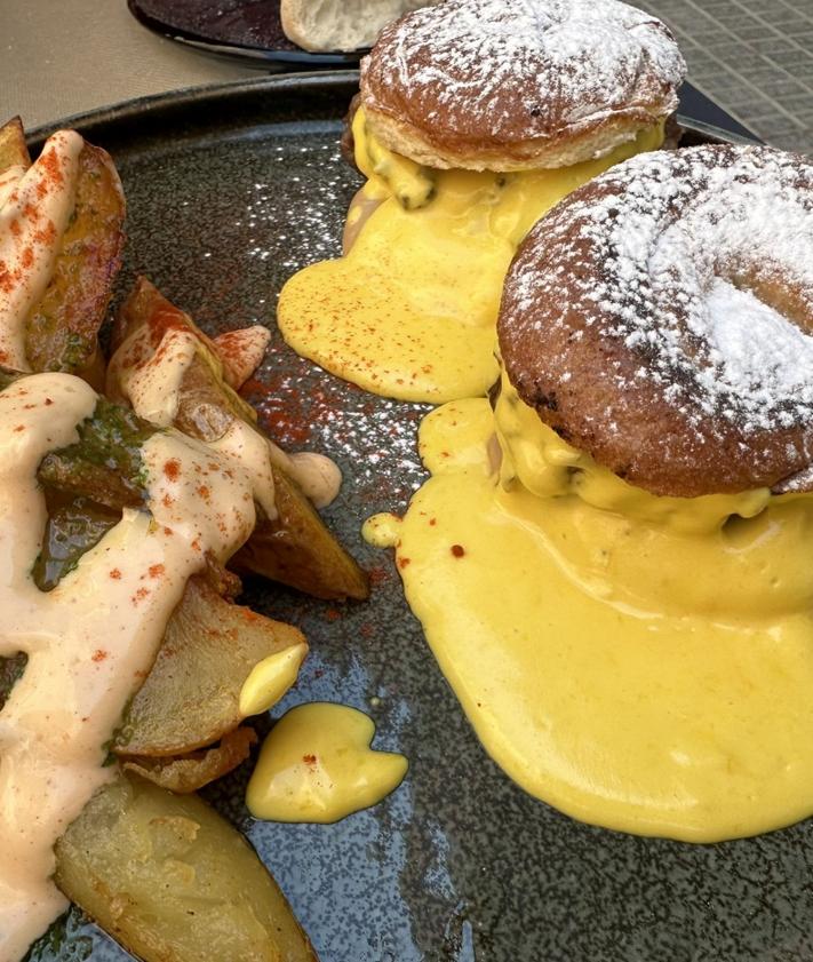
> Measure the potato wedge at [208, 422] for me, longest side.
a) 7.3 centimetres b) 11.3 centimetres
a
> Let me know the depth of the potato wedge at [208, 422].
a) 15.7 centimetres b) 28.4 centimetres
b
